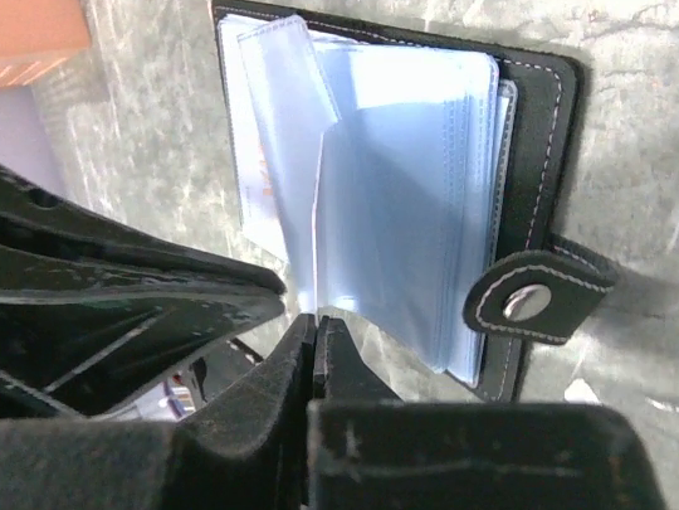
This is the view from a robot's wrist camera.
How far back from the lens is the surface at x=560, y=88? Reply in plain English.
The depth of the surface at x=560, y=88 is 115 millimeters.

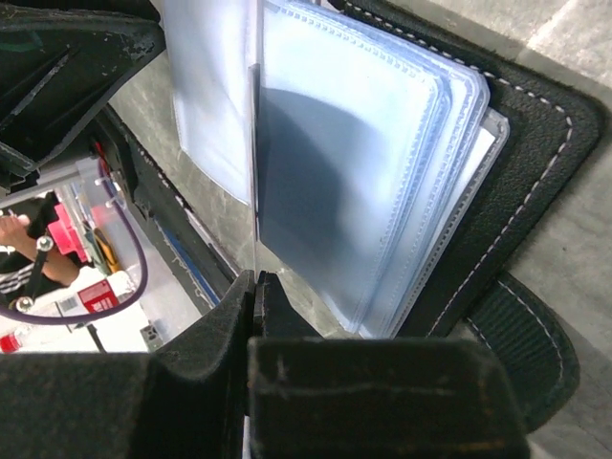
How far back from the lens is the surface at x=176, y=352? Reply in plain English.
The depth of the surface at x=176, y=352 is 73 millimeters.

